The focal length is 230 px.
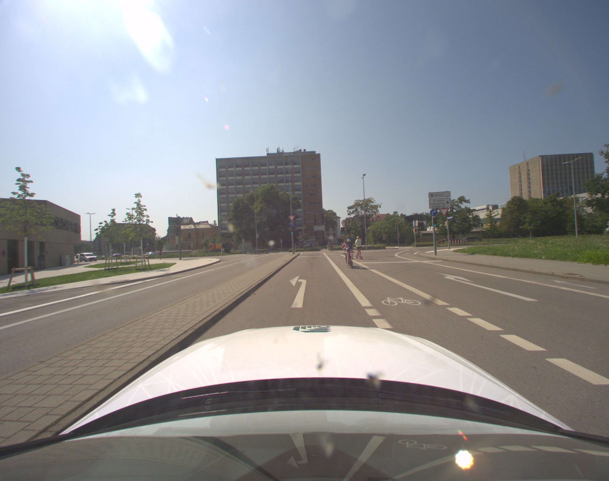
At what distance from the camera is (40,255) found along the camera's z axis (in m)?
22.5

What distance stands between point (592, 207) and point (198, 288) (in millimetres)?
92903

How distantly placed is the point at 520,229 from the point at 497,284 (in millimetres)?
69862

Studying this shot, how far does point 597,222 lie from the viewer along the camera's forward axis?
4725 cm

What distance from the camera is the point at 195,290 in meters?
7.57

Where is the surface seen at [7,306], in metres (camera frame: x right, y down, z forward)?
(-9.24, 2.03, 6.98)

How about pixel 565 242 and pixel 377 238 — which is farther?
pixel 377 238

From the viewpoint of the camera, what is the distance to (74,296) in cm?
816

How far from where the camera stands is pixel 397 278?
896cm

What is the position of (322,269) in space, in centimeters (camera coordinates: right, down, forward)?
(74, 164, 1252)

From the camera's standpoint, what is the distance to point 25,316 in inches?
227

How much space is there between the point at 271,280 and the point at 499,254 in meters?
15.2

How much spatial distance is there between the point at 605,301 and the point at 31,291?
64.9ft

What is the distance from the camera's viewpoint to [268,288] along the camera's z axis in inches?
297

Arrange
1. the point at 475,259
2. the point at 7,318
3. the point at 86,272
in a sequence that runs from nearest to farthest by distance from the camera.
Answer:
the point at 7,318
the point at 475,259
the point at 86,272

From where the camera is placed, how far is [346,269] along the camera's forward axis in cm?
1201

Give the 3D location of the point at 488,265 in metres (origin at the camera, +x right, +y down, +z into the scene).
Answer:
(9.38, 1.39, 11.90)

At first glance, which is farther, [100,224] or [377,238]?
[377,238]

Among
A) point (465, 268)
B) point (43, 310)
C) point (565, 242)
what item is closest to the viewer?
point (43, 310)

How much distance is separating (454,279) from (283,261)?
1101 cm

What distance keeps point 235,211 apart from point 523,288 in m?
65.9

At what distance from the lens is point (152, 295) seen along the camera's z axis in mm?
7397
